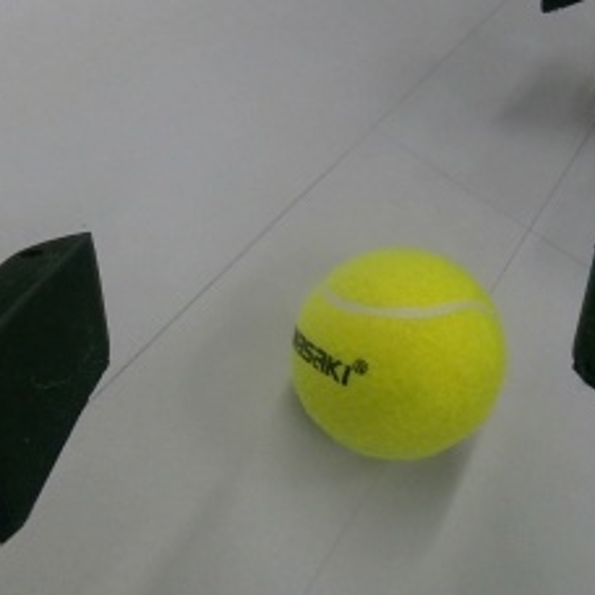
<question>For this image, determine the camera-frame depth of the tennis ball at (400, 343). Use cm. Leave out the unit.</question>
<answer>15.2</answer>
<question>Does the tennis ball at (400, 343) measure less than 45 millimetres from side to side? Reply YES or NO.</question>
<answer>NO</answer>
